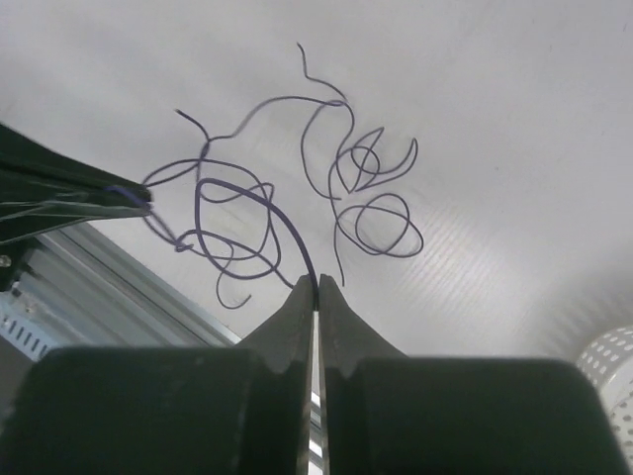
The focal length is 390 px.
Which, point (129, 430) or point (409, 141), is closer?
point (129, 430)

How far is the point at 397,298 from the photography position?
13.53 inches

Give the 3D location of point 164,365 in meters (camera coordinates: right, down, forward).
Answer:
(-0.013, 0.010, 0.033)

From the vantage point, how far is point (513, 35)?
309 mm

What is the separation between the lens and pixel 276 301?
36.3cm

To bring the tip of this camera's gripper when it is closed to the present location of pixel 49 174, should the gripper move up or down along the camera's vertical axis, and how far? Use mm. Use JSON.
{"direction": "up", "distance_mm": 45}

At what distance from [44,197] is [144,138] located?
9.52 inches

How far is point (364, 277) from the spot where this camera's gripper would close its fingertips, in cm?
20.3

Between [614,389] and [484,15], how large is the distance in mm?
291

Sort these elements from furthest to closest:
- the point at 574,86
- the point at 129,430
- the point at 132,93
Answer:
the point at 132,93, the point at 574,86, the point at 129,430

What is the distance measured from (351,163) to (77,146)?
275 millimetres

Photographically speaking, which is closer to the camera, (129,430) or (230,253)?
(129,430)

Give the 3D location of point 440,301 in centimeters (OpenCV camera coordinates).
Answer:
(10.8, 5.1, 33.7)

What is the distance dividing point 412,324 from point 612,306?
6.37 inches

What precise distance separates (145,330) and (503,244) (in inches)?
13.74

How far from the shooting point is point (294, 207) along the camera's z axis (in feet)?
1.154

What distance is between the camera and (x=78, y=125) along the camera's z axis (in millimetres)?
381

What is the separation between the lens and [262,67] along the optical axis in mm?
345

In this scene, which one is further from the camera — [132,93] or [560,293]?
[132,93]

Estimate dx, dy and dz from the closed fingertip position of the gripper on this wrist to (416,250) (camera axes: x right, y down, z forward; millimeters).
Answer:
(88, -10, 187)

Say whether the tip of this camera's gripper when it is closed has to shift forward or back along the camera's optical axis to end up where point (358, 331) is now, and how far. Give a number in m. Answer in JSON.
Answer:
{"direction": "back", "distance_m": 0.059}

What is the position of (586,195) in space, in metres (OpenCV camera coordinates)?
(0.218, -0.038, 0.311)

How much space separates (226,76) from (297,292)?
0.294 meters

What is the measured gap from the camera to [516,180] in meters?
0.318

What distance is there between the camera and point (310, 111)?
1.120 ft

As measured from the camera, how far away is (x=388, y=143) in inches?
13.11

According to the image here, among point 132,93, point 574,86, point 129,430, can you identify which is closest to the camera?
point 129,430
